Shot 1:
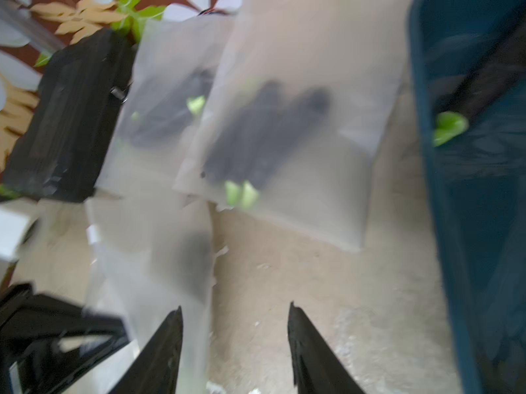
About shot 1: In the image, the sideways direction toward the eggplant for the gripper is left.
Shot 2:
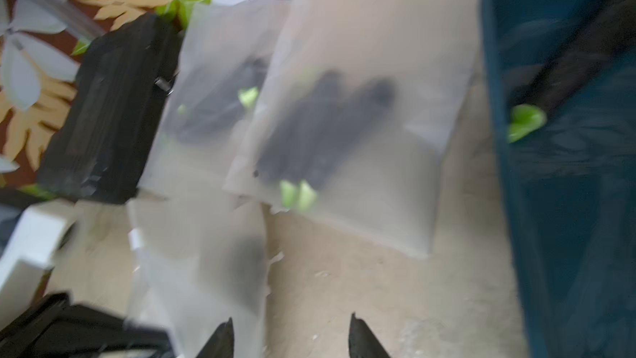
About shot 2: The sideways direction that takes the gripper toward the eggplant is left.
